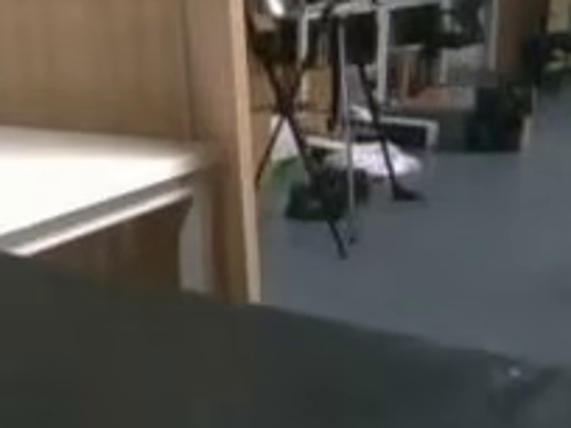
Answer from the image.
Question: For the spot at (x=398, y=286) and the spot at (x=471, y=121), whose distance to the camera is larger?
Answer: the spot at (x=471, y=121)

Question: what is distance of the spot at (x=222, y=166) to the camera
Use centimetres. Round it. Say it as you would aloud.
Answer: one hundred forty-one centimetres

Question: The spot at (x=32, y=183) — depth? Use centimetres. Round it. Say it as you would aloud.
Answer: one hundred twenty-four centimetres

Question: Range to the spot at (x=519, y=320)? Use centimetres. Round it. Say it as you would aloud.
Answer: two hundred eighty-seven centimetres

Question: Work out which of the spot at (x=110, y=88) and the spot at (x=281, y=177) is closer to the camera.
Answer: the spot at (x=110, y=88)

